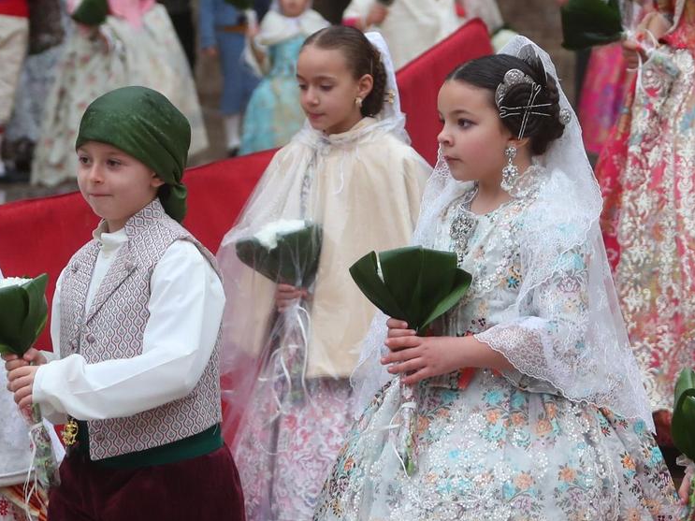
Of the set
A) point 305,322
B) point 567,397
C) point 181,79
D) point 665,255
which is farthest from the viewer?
point 181,79

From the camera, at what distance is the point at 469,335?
16.5 feet

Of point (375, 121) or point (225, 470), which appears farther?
point (375, 121)

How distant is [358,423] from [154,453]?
0.41m

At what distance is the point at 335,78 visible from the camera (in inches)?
246

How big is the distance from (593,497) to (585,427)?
0.15 metres

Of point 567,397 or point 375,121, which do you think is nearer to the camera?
point 567,397

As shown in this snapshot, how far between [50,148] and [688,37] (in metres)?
9.03

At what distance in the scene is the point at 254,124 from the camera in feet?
47.4

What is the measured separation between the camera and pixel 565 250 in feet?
16.7

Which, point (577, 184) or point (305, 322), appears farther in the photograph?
point (305, 322)

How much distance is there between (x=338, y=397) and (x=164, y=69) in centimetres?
1046

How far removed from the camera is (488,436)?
4959 mm

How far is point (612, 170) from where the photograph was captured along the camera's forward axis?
772 cm

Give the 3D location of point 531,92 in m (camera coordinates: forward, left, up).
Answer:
(5.16, -0.37, 0.33)

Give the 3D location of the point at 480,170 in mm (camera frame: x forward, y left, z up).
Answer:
(5168, -265, 179)

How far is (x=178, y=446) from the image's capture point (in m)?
5.18

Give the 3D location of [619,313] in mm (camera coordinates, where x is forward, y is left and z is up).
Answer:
(5091, -535, -105)

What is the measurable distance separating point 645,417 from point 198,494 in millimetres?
904

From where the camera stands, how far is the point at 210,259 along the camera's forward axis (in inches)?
218

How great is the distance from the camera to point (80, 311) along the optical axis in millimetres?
5280

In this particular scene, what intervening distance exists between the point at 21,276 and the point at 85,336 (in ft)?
4.83

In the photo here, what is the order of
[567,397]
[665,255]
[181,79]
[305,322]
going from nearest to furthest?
[567,397], [305,322], [665,255], [181,79]
